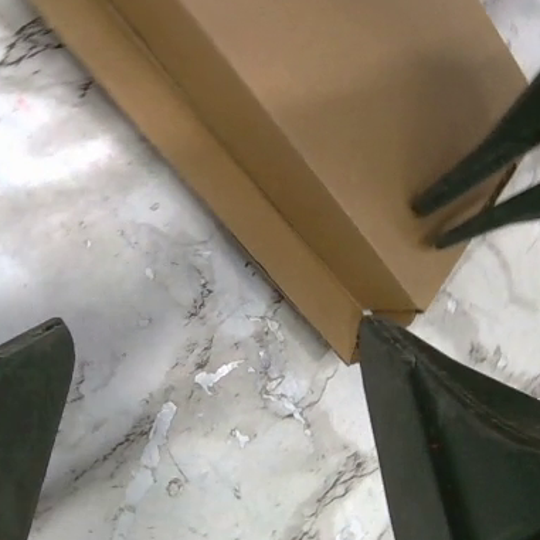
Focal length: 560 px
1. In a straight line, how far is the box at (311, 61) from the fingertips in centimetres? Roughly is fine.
About 11 cm
